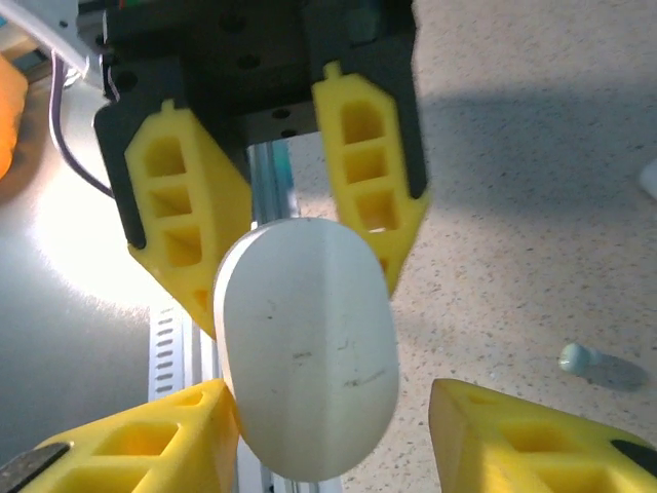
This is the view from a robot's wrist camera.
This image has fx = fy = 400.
**Question:** What's the camera's distance to the point at (46, 101)? Tell me briefly.
**Answer:** That's 24.9 inches.

**Question:** What is the distance between the camera and the point at (278, 291)? Tell me briefly.
**Answer:** It's 3.1 inches away.

**Question:** Distance of the point at (394, 264) from the lens? Tell me briefly.
**Answer:** 4.1 inches or so.

**Question:** Compared with the point at (422, 59), is the point at (263, 476) closer to the camera?
**Answer:** yes

**Question:** From this vantage point, how far off is the point at (351, 416)? Tell me briefly.
**Answer:** Estimated at 3.2 inches.

**Question:** What depth would a depth sensor at the camera report for the point at (334, 117)? Tell me briefly.
**Answer:** About 4.0 inches from the camera.

**Question:** How far is the point at (334, 117) located from the point at (263, 476)? Tell me briefly.
**Answer:** My estimate is 12.0 inches.

